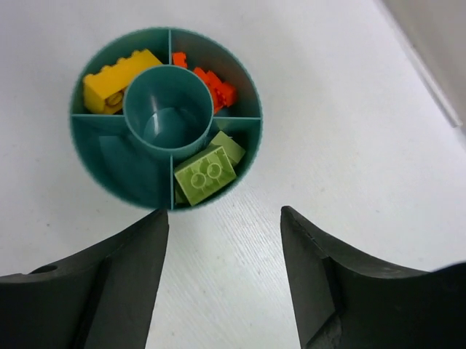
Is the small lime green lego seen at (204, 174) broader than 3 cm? yes
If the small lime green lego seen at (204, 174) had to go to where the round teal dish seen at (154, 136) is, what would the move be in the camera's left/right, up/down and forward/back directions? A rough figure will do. left by 5 cm, then up by 4 cm, then forward by 5 cm
